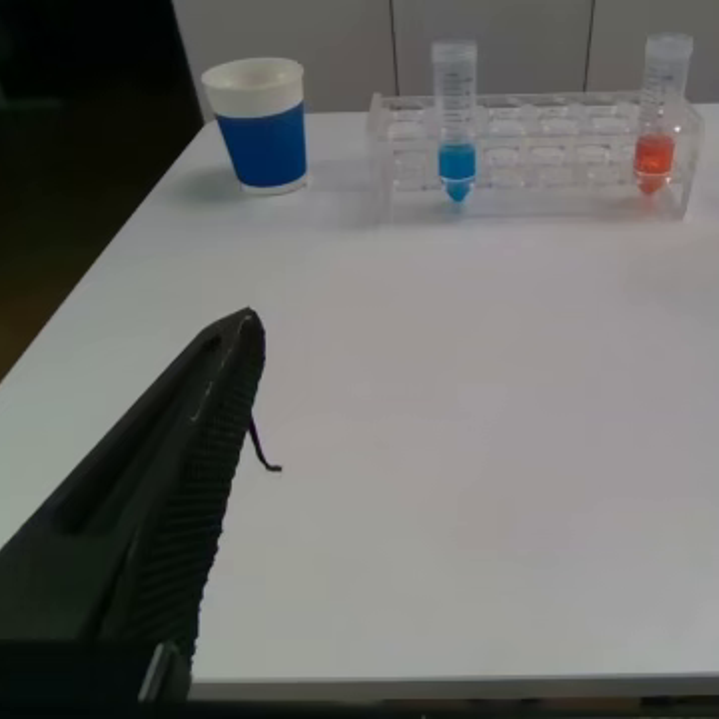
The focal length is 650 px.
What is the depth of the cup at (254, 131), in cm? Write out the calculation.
Physical size ≈ 10.7 cm
Endpoints: (251, 58), (257, 192)
Apparent size = √((257 - 251)² + (192 - 58)²) = 134 px
Depth = focal length · physical size / apparent size = 650 · 10.7 / 134 = 51.9 cm
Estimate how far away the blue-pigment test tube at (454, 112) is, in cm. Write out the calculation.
Physical size ≈ 10.9 cm
Endpoints: (454, 40), (454, 200)
Apparent size = 200 - 40 = 160 px
Depth = focal length · physical size / apparent size = 650 · 10.9 / 160 = 44.3 cm
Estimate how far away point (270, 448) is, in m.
0.33
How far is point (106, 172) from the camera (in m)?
2.35
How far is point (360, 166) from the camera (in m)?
0.58
